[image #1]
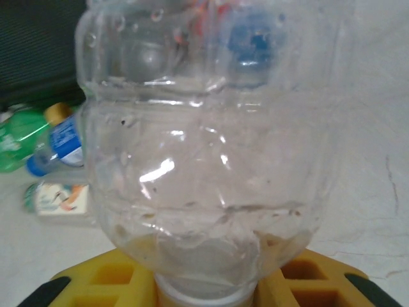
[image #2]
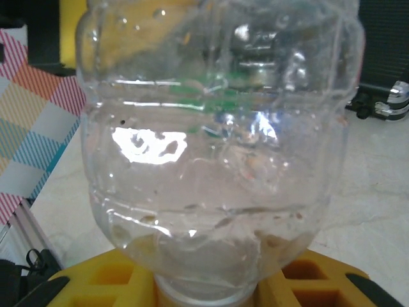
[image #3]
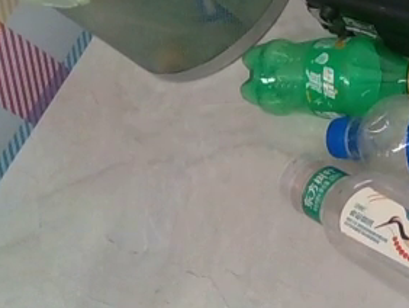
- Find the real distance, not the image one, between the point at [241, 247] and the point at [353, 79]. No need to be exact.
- The point at [353, 79] lies at a distance from the point at [241, 247] of about 159 mm.
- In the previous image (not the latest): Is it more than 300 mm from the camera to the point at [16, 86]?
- yep
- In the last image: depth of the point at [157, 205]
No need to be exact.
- Along the camera's viewing axis, the point at [157, 205] is 533 mm out.
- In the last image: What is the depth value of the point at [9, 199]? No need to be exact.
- The estimated depth of the point at [9, 199] from the camera is 691 mm.
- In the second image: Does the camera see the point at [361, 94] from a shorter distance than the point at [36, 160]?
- yep
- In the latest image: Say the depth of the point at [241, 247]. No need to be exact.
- The range from the camera to the point at [241, 247] is 451 mm.
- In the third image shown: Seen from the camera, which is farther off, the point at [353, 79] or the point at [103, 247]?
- From the camera's viewpoint, the farther of the point at [353, 79] and the point at [103, 247] is the point at [103, 247].
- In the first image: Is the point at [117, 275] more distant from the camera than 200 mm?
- nope
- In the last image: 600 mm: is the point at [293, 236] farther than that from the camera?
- nope
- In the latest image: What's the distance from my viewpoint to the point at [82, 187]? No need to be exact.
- The camera is separated from the point at [82, 187] by 615 mm.
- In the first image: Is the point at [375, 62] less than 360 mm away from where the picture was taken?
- yep
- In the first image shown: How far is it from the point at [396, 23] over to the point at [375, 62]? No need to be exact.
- The vector from the point at [396, 23] to the point at [375, 62] has a length of 36 mm.
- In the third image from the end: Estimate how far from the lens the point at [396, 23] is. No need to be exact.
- The point at [396, 23] appears at a camera distance of 209 mm.
